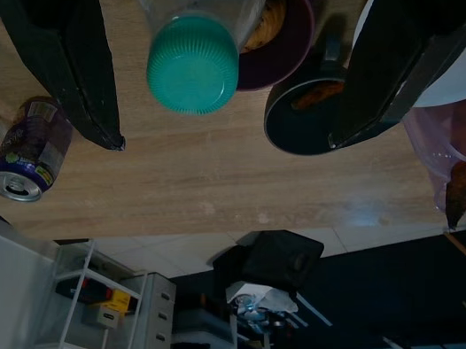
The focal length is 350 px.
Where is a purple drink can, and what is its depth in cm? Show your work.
Location: (26, 164)
Opposite edges: (6, 135), (61, 165)
Span in pixels = √((61 - 6)² + (165 - 135)²) = 63 px
Actual span ≈ 7.2 cm
Distance = focal length · actual span / span in pixels = 350 · 7.2 / 63 = 40.0 cm
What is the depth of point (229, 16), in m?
0.13
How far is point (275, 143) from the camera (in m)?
0.35
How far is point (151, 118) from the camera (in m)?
0.43
